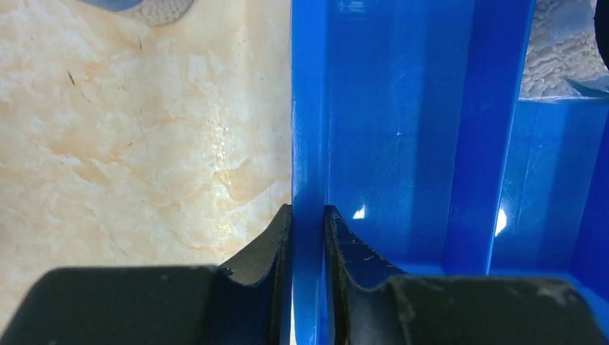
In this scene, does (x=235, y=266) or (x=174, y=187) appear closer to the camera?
(x=235, y=266)

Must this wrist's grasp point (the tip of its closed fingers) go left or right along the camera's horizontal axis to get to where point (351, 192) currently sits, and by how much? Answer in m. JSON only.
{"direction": "right", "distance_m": 0.027}

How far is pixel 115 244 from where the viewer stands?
237mm

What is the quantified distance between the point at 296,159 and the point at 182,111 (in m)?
0.12

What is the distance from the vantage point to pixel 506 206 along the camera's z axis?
0.20 metres

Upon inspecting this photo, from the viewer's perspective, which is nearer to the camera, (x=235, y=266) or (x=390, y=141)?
(x=235, y=266)

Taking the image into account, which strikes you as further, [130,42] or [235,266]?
[130,42]

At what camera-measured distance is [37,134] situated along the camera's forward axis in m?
0.22

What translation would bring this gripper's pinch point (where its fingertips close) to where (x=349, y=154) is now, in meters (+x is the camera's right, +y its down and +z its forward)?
(0.025, -0.031, 0.046)

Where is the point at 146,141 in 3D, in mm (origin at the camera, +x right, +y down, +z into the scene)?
(-114, -22, 215)

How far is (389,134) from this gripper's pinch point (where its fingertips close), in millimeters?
79

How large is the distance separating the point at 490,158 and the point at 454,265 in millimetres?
72

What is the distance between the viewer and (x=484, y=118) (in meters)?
0.17

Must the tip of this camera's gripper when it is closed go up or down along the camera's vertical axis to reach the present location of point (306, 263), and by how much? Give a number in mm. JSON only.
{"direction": "down", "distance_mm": 19}

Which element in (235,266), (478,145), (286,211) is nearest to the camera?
(235,266)

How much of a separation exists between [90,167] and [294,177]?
0.595 feet

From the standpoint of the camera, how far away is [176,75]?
202 millimetres

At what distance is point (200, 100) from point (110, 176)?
0.09 m

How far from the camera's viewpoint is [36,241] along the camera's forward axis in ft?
0.80

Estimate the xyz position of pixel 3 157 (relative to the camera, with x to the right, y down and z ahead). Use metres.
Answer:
(-0.226, -0.011, 0.227)

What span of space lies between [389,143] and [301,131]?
0.09m

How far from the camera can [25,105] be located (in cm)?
21.6

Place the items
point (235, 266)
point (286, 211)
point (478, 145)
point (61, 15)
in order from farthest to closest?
point (61, 15), point (478, 145), point (286, 211), point (235, 266)

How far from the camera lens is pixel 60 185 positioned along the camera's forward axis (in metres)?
0.23

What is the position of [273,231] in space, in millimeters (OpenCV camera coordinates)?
(-12, 20, 108)

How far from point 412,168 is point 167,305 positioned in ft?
0.60

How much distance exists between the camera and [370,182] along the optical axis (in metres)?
0.20
